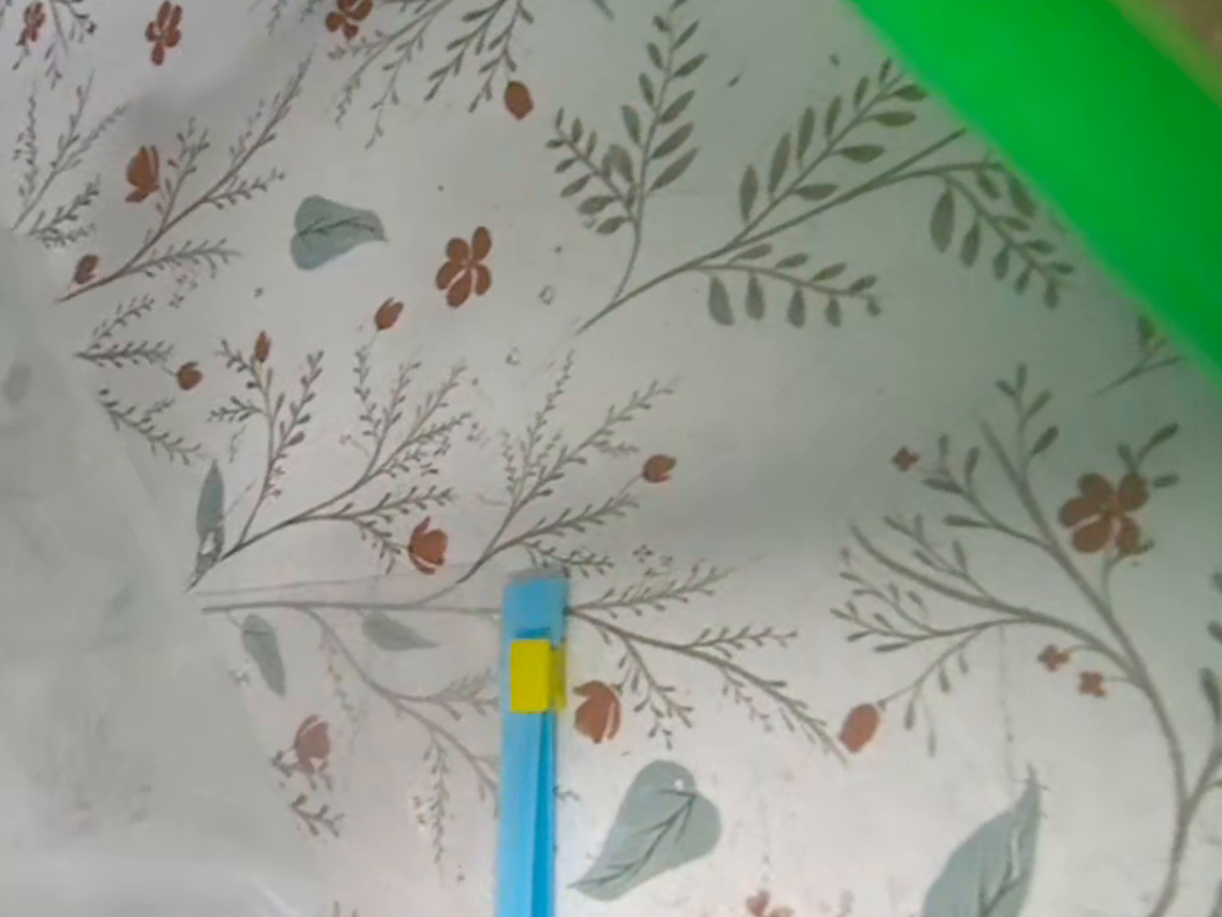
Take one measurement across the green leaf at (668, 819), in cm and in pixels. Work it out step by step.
Physical span ≈ 2.4 cm
Edges: (629, 889), (692, 777)
Apparent span = √((692 − 629)² + (889 − 777)²) = 129 px
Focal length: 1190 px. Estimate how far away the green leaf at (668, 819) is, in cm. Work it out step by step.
Distance from the camera = focal length × physical span ÷ apparent span = 1190 × 2.4 ÷ 129 = 22.1 cm
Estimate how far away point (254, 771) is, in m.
0.293
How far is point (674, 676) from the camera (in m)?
0.231
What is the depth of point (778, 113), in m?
0.230
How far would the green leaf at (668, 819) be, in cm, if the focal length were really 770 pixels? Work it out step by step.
Distance from the camera = focal length × physical span ÷ apparent span = 770 × 2.4 ÷ 129 = 14.3 cm
